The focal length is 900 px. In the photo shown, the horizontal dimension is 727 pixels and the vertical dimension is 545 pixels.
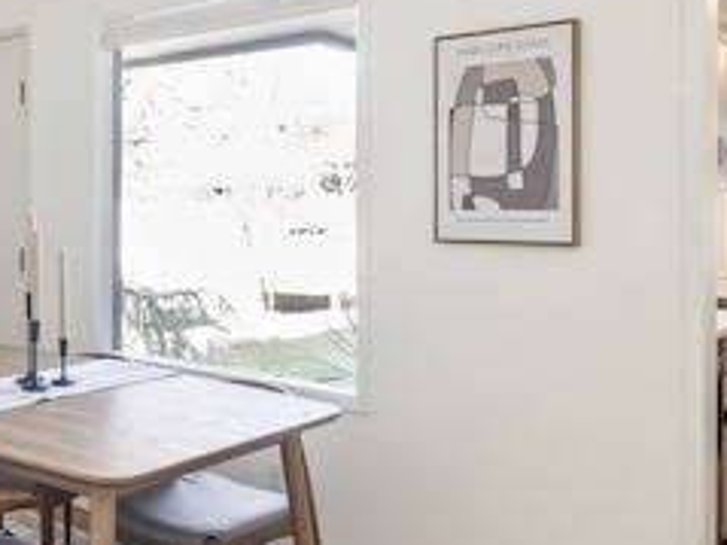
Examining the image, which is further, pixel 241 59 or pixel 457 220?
pixel 241 59

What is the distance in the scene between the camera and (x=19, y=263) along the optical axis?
161 inches

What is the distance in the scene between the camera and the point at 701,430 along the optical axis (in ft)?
8.12

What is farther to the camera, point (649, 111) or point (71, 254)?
point (71, 254)

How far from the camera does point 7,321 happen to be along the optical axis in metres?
4.11

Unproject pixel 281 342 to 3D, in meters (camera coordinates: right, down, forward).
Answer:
(-0.34, 0.27, 3.50)

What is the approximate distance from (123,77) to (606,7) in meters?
2.02

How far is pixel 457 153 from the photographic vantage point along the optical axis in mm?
2803

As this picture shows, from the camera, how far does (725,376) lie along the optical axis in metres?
3.09

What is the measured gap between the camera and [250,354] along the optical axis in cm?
356

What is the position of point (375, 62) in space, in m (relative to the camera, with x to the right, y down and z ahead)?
(0.02, -0.67, 2.93)

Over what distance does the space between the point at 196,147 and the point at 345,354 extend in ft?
3.84

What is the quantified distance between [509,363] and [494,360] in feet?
0.15

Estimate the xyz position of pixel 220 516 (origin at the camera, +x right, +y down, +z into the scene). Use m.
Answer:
(-0.38, 0.63, 2.33)

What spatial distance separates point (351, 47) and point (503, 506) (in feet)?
5.26

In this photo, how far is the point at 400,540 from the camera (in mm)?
2937

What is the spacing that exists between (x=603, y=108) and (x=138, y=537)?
1688mm

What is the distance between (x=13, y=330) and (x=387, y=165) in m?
2.16

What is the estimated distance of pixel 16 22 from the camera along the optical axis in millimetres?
3927

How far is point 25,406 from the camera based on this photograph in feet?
7.41
